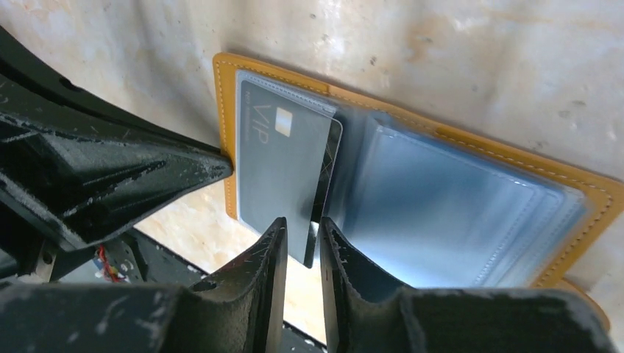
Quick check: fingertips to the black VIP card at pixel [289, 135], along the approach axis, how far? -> The remaining forward travel before the fingers are even with the black VIP card at pixel [289, 135] is 2.2 cm.
